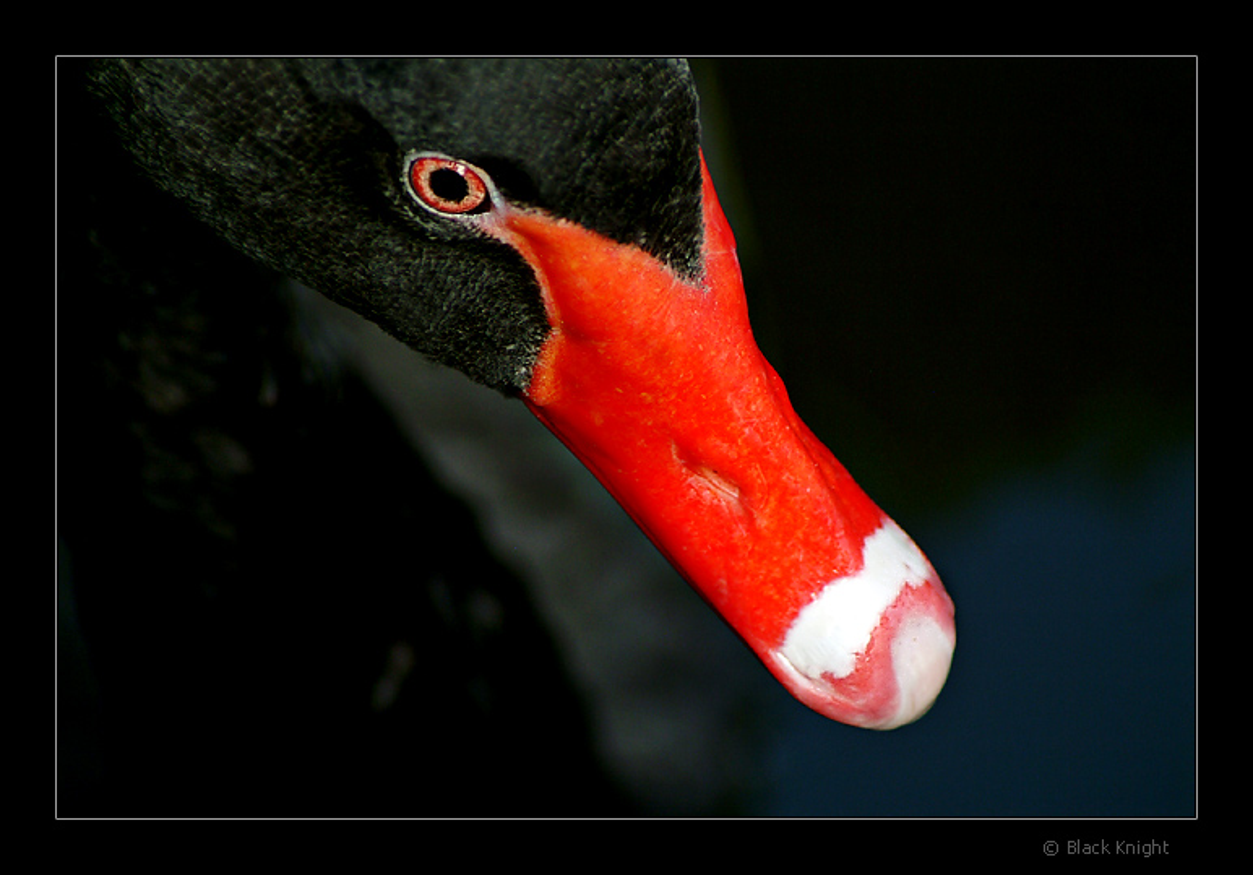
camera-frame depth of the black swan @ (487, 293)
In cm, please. 20.8
